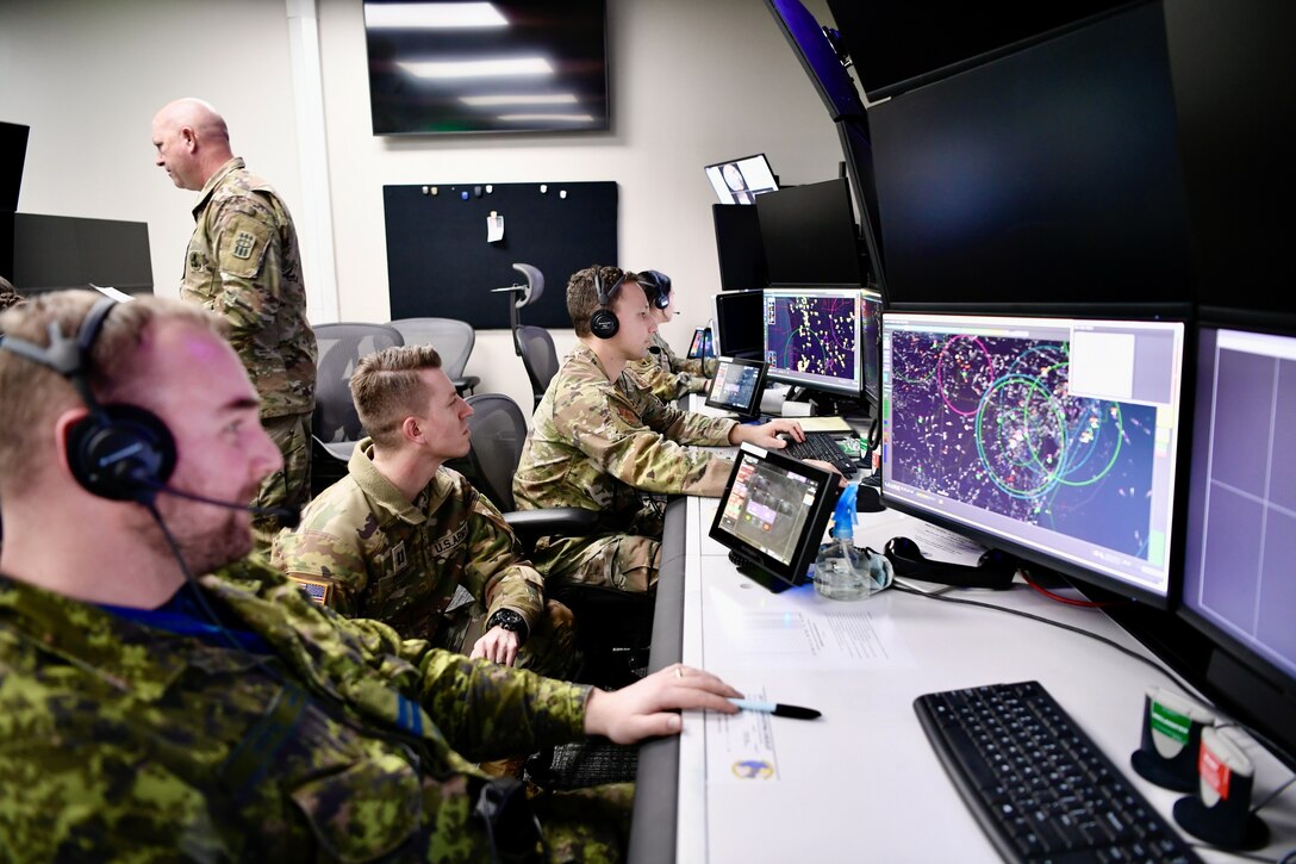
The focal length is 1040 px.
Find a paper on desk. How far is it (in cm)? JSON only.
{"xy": [796, 632], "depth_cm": 136.2}
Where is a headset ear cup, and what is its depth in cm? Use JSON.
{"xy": [120, 453], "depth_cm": 88.1}
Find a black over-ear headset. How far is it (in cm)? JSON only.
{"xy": [951, 572], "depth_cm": 150.5}
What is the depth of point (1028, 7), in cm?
137.1
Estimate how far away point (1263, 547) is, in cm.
103.1
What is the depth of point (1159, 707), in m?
1.027
